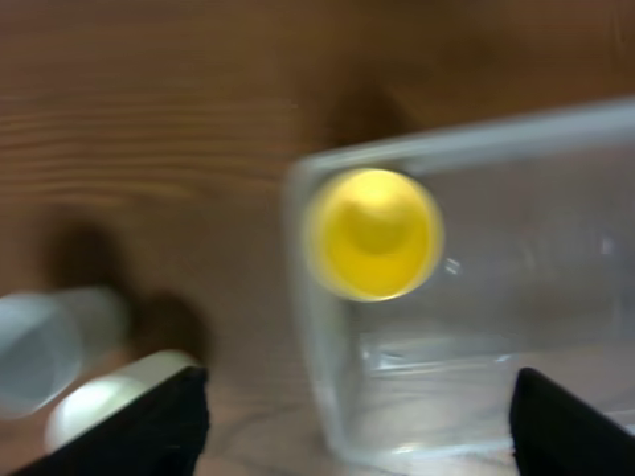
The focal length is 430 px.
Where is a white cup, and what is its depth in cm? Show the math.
Position in the image: (27, 343)
Endpoints: (7, 296), (67, 386)
Apparent span = √((67 - 7)² + (386 - 296)²) = 108 px
Physical span ≈ 7.6 cm
Distance from the camera = focal length × physical span / apparent span = 430 × 7.6 / 108 = 30.3 cm
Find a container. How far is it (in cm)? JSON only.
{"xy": [597, 284], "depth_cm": 34.2}
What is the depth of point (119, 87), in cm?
35.2
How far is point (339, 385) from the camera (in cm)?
36.5
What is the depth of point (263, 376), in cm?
36.8
